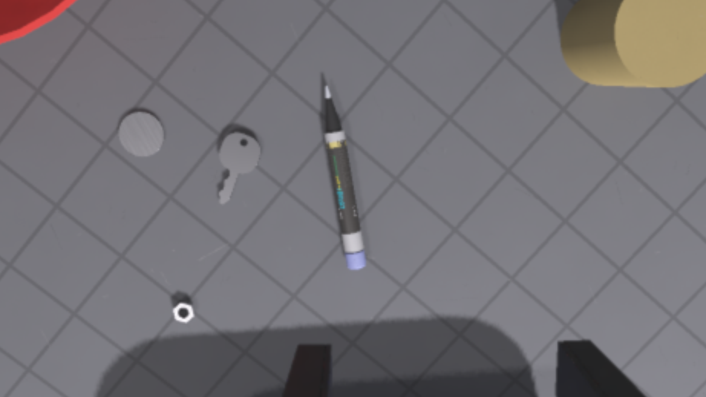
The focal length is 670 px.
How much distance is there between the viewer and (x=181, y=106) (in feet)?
1.131

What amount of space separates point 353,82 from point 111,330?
18.7 centimetres

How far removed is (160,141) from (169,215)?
39 millimetres

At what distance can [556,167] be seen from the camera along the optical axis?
0.355 m

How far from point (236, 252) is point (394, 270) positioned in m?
0.085

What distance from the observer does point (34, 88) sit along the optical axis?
0.341 m

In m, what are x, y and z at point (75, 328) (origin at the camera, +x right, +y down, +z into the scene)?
(-0.150, 0.071, 0.365)

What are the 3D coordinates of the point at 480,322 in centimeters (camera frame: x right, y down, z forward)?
(7.0, 6.8, 37.0)

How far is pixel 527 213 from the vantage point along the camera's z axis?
0.359 metres

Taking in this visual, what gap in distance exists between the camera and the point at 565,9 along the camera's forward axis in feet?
1.119

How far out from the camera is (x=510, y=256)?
14.31 inches

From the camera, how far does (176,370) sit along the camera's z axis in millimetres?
370

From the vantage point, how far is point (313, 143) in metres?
0.350
